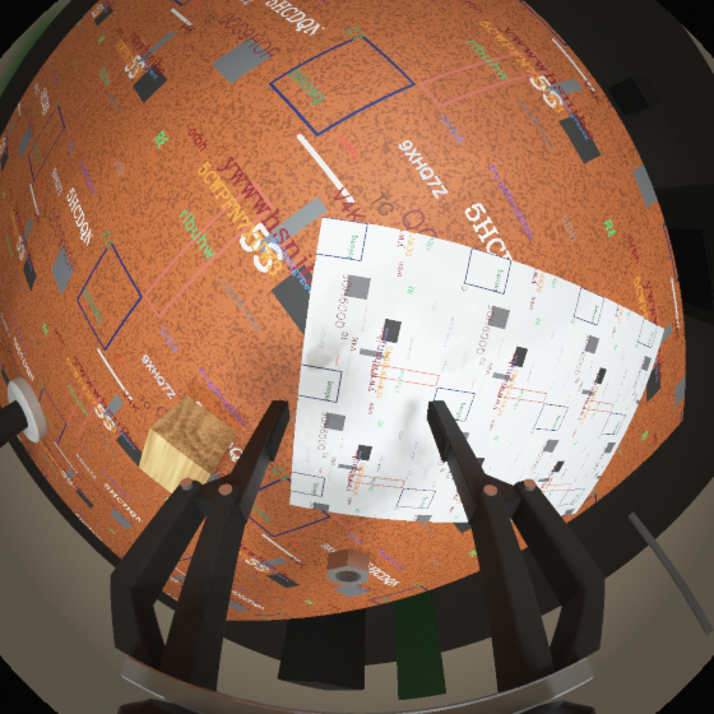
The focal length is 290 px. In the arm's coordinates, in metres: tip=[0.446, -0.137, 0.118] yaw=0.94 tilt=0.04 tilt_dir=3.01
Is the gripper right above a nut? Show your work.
Nut: pixel (348, 562)
Where the gripper would land: (359, 381)
Error right in the picture ≈ -0.008 m
Error up in the picture ≈ -0.173 m
Picture right, in the arm's axes = (cos(yaw), sin(yaw)) = (cos(0.94), sin(0.94)) = (0.590, 0.808)
Picture up, in the arm's axes = (-sin(yaw), cos(yaw)) = (-0.808, 0.590)
Move = error right × picture right + error up × picture up = -0.008 × (0.590, 0.808) + (-0.173) × (-0.808, 0.590) = (0.135, -0.109) m
New position = tip + move = (0.446, -0.137) + (0.135, -0.109) = (0.581, -0.246) m
Length of the move = √(0.135² + (-0.109)²) = 0.174 m
Lined up (within 0.02 m)? 0.174 ≥ 0.02, so no
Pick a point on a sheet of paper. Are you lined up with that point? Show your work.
Sheet of paper: pixel (469, 348)
Where the gripper would land: (359, 381)
Error right in the picture ≈ 0.066 m
Error up in the picture ≈ 0.021 m
Picture right, in the arm's axes = (cos(yaw), sin(yaw)) = (cos(0.94), sin(0.94)) = (0.590, 0.808)
Picture up, in the arm's axes = (-sin(yaw), cos(yaw)) = (-0.808, 0.590)
Move = error right × picture right + error up × picture up = 0.066 × (0.590, 0.808) + 0.021 × (-0.808, 0.590) = (0.022, 0.066) m
New position = tip + move = (0.446, -0.137) + (0.022, 0.066) = (0.468, -0.071) m
Length of the move = √(0.022² + 0.066²) = 0.070 m
Lined up (within 0.02 m)? 0.070 ≥ 0.02, so no
